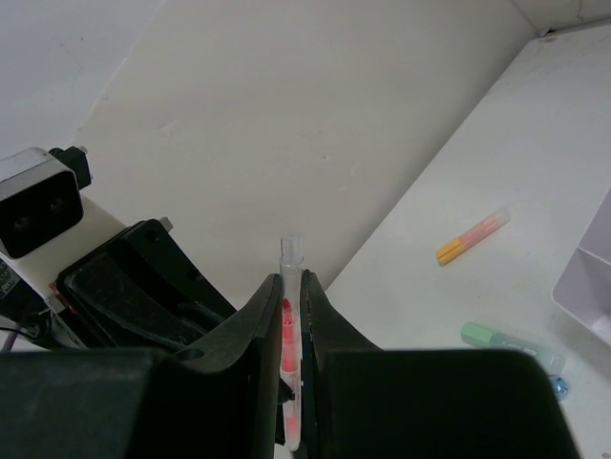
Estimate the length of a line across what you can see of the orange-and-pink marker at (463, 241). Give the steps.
True size ≈ 11.8 cm
Opposite edges: (437, 260), (508, 211)
Apparent size = √((508 - 437)² + (260 - 211)²) = 86 px
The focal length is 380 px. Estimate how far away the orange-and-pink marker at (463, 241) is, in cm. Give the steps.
Distance from the camera = focal length × true size / apparent size = 380 × 11.8 / 86 = 52.1 cm
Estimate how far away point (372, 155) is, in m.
0.761
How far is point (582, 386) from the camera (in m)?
0.337
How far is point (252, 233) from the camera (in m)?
0.759
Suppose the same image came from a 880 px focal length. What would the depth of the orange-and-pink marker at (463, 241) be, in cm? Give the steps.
Distance from the camera = focal length × true size / apparent size = 880 × 11.8 / 86 = 120.7 cm
